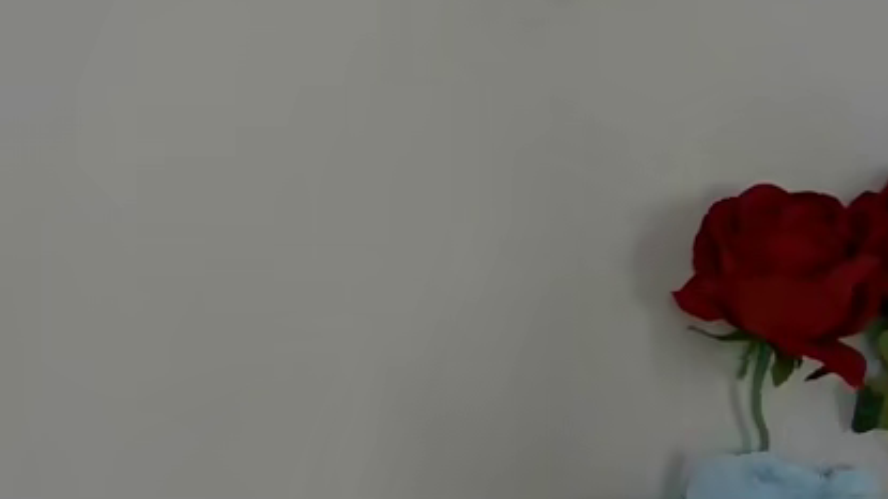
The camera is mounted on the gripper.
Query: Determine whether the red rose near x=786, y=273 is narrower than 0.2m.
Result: yes
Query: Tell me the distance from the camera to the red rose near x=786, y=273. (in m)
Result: 0.345
